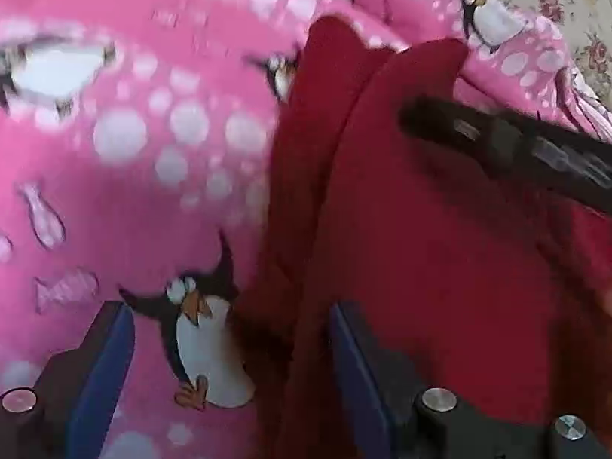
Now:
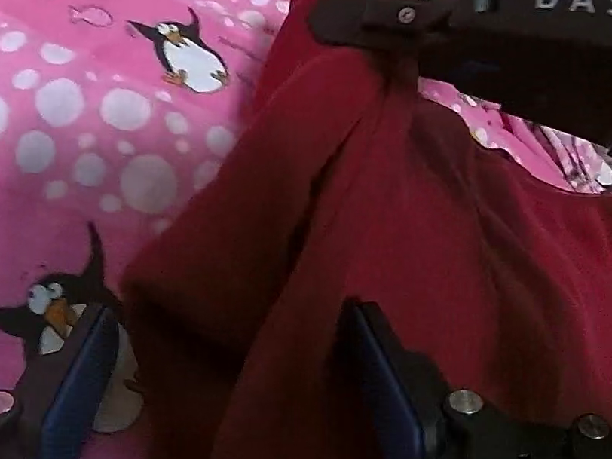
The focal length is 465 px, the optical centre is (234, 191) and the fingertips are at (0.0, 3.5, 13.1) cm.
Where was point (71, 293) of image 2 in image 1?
[203, 288]
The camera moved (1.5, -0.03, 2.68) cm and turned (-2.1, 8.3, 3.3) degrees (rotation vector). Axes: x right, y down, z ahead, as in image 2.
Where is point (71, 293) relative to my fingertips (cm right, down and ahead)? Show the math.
Match in image 1: (203, 288)
Lens distortion: too large to triangulate
Depth ≈ 12.1 cm
Right of the camera ≈ -4.5 cm
Down from the camera ≈ 2.8 cm
From the fingertips = (right, down, depth) - fingertips = (-4.5, 2.8, 12.1) - (0.0, 3.5, 13.1) = (-4.5, -0.7, -1.0) cm
Would closing now pinch that exact spot? maybe
